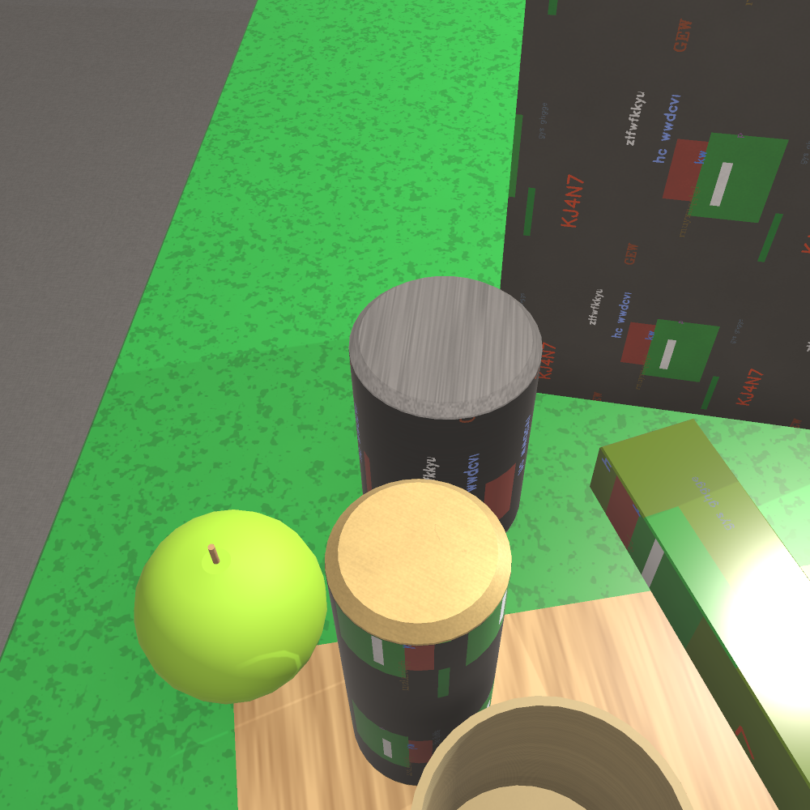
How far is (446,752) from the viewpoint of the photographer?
0.852ft

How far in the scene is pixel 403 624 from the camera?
23.3 cm

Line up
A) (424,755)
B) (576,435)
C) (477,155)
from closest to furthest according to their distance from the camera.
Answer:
1. (424,755)
2. (576,435)
3. (477,155)

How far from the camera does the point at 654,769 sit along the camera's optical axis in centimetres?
26.0

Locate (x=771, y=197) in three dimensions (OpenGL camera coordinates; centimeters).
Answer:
(14.3, 8.1, -34.3)

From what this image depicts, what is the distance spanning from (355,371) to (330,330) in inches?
6.51

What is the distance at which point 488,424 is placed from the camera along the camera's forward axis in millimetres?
322

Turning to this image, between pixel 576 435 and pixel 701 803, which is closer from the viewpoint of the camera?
pixel 701 803

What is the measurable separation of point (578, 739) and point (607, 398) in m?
0.207

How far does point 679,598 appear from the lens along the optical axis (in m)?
0.359

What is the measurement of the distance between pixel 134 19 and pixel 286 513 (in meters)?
2.150

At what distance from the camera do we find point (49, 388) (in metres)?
1.437

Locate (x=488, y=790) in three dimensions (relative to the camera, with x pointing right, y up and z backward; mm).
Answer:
(31, -144, -330)

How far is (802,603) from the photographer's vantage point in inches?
13.56

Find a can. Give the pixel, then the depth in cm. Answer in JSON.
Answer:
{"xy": [446, 388], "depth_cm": 31.8}

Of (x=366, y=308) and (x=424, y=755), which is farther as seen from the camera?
(x=366, y=308)

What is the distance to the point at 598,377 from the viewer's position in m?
0.440

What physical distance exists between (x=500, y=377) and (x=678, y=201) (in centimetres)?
10.8
